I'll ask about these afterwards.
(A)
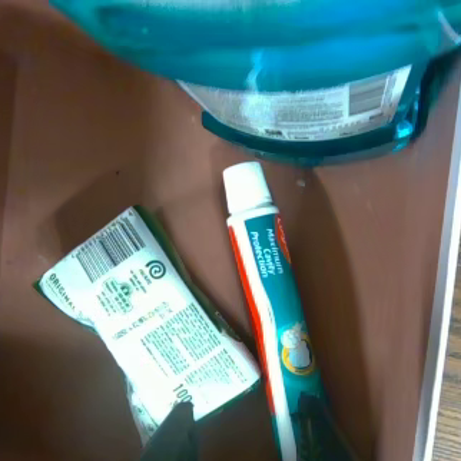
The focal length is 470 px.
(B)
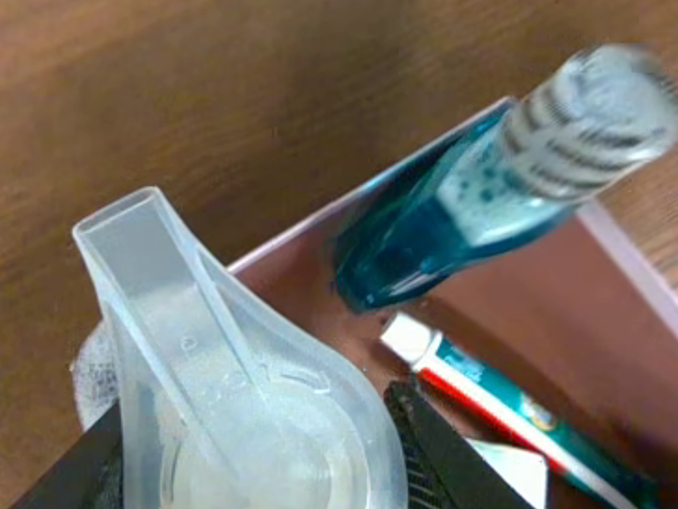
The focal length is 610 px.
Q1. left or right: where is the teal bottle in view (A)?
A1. right

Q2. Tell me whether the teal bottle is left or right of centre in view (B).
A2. right

